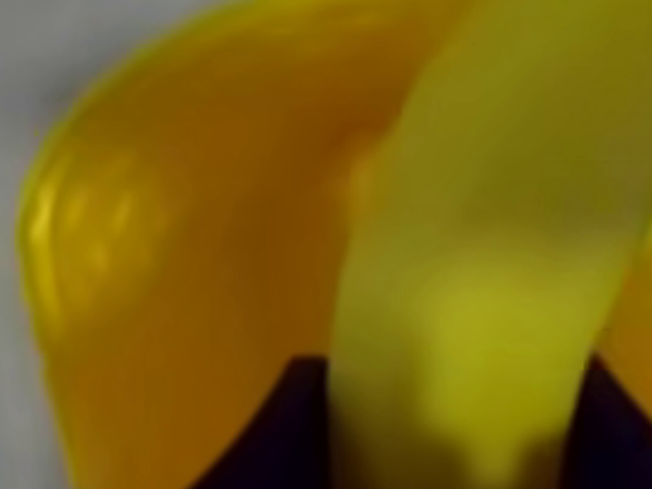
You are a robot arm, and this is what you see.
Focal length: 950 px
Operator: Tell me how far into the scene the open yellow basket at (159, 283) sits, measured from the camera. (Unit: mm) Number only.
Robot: 325
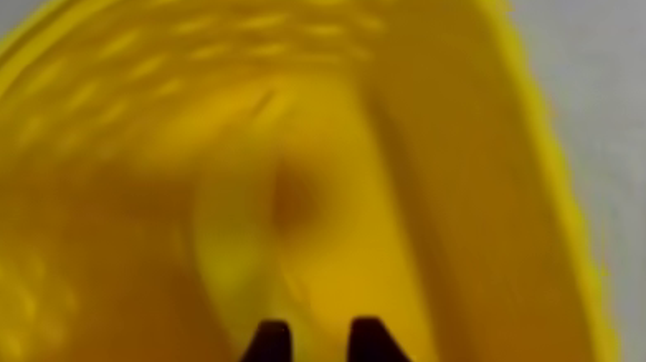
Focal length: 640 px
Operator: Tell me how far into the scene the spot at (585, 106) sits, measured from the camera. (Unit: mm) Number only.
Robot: 279
